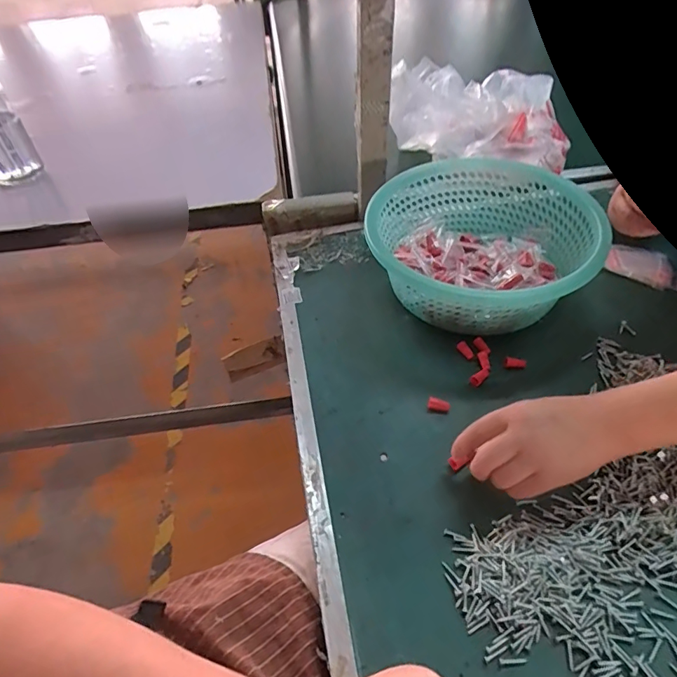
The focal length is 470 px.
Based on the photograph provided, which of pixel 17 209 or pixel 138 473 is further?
pixel 138 473

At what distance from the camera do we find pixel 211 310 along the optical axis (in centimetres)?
167.2

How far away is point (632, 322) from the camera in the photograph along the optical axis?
568 mm

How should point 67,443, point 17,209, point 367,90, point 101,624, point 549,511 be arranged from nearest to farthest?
point 101,624, point 549,511, point 367,90, point 17,209, point 67,443

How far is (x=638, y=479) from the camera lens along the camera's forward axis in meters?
0.429

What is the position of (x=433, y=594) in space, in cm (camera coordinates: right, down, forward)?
(7.9, 21.2, 38.7)

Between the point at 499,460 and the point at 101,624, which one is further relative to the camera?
the point at 499,460

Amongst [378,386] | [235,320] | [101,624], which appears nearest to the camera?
[101,624]

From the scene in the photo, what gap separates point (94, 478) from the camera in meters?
1.242

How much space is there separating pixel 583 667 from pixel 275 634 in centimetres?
23.9

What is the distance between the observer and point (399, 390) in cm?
52.9

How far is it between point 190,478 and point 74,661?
1.069 metres

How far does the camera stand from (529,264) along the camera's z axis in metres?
0.594

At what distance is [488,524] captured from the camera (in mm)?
419

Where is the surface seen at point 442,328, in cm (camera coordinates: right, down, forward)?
(12.5, -1.2, 56.2)

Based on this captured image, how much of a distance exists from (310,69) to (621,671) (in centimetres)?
203.4

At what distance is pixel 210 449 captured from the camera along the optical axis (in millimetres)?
1259

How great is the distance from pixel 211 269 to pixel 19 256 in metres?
0.653

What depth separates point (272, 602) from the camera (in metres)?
0.404

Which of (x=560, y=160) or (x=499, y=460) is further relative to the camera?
(x=560, y=160)

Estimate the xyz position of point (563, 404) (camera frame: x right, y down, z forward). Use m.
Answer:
(0.189, 0.055, 0.390)

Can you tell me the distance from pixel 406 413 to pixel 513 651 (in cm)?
22.7

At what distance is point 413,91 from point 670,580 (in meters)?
0.714
